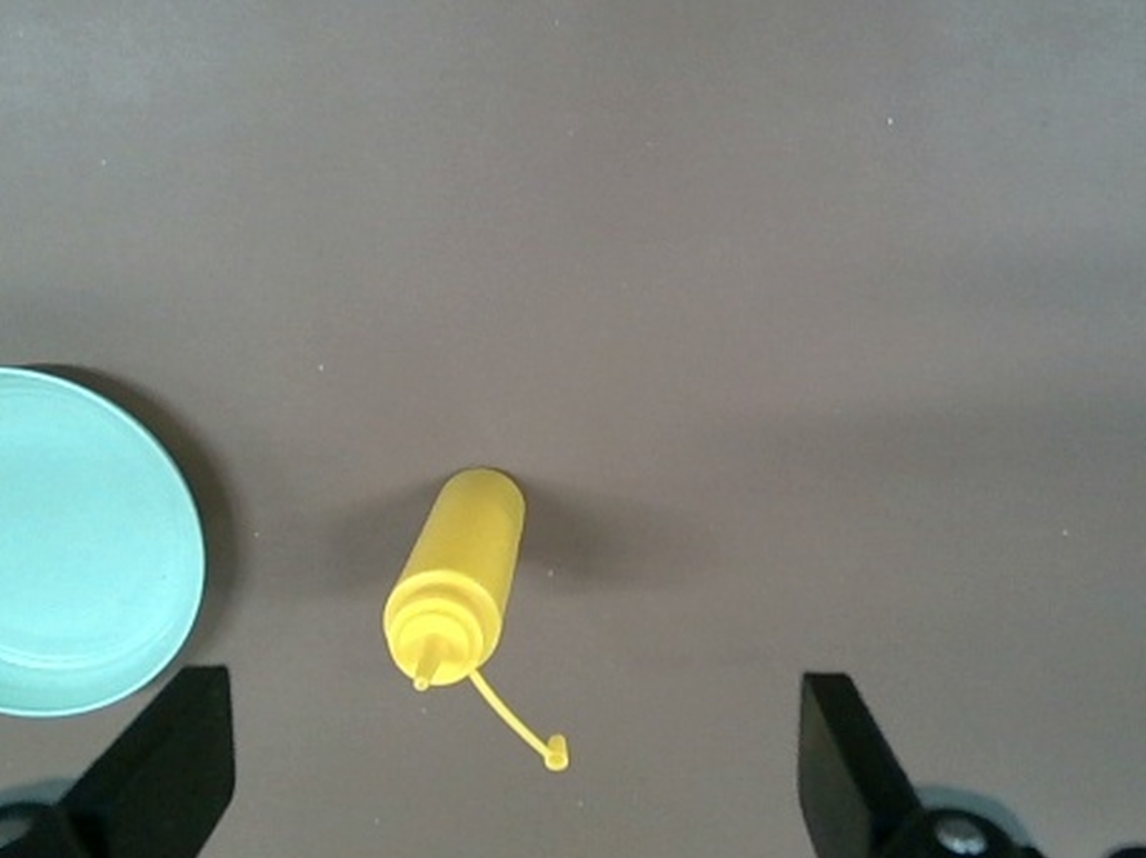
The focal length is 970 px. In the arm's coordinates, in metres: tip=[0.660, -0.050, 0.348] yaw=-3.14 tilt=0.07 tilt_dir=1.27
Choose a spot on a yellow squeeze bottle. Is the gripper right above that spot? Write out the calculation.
Yellow squeeze bottle: at (446, 601)
Spot straight below the gripper: (574, 337)
Error right in the image ~ -0.048 m
Error up in the image ~ -0.080 m
Image right, in the arm's axes = (cos(yaw), sin(yaw)) = (cos(-3.14), sin(-3.14)) = (-1.000, -0.002)
Image up, in the arm's axes = (-sin(yaw), cos(yaw)) = (0.002, -1.000)
Move = error right * image right + error up * image up = -0.048 * (-1.000, -0.002) + (-0.080) * (0.002, -1.000) = (0.048, 0.080) m
Target = tip + move = (0.660, -0.050) + (0.048, 0.080) = (0.708, 0.030) m
Distance to move = sqrt(0.048**2 + 0.080**2) = 0.093 m
Lined up (within 0.02 m)? 0.093 >= 0.02, so no
